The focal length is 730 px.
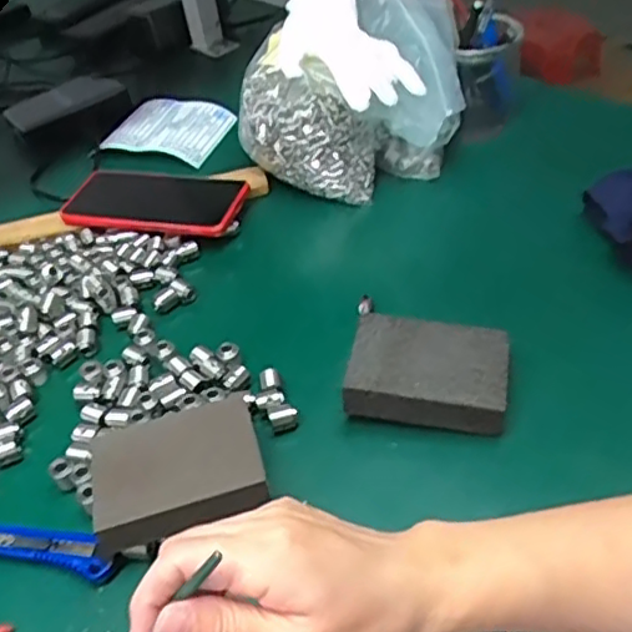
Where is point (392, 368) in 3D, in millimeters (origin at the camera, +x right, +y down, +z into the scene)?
(47, 32, 451)

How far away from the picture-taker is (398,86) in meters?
0.566

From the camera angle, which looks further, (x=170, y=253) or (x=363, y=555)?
(x=170, y=253)

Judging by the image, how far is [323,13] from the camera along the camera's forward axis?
23.24 inches

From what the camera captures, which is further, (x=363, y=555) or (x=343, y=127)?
(x=343, y=127)

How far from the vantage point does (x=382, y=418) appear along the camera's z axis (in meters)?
0.461

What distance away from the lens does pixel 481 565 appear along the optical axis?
314 millimetres

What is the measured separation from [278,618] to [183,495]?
0.445 ft

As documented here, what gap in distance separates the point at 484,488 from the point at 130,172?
0.424 meters

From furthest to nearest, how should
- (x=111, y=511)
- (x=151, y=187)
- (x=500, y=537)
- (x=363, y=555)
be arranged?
(x=151, y=187), (x=111, y=511), (x=500, y=537), (x=363, y=555)

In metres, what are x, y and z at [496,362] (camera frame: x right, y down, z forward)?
(0.112, 0.029, 0.459)

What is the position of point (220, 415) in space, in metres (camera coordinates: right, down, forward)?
(-0.058, 0.060, 0.438)

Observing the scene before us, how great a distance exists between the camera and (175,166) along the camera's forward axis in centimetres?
68.9

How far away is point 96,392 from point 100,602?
0.146 metres

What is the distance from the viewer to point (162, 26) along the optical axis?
827mm

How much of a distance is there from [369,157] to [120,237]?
0.220 meters

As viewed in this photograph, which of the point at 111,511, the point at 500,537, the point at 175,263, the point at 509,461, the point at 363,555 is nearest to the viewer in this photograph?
the point at 363,555

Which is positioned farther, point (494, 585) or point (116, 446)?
point (116, 446)

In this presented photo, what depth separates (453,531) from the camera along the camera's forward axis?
33.1cm

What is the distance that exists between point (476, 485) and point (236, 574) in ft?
0.810

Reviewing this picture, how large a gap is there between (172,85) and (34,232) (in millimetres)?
305

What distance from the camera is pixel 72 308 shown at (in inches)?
21.91

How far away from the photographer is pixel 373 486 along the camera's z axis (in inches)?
19.29
